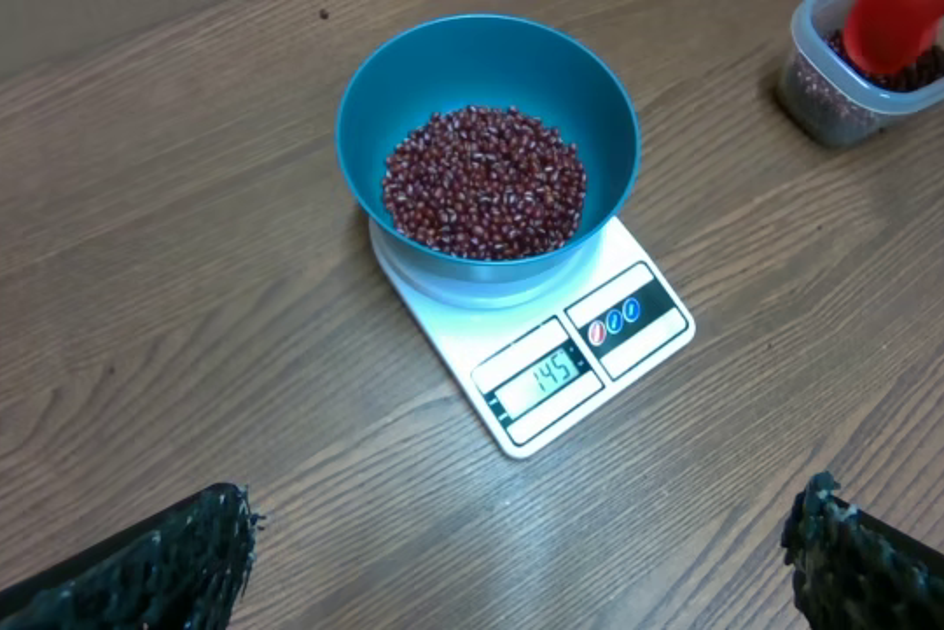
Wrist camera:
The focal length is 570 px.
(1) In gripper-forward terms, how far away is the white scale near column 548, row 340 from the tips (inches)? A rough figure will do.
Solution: Around 10 inches
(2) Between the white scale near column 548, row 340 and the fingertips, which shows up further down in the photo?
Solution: The fingertips
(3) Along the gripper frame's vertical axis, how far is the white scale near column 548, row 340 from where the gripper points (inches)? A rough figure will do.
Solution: Down: 4 inches
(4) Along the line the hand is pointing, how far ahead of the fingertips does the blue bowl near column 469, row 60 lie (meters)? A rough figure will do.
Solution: Around 0.32 meters
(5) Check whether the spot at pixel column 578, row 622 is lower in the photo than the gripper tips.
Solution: Yes
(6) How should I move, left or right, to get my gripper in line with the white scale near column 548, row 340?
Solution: Right
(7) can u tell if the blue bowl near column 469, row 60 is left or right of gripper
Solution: Left
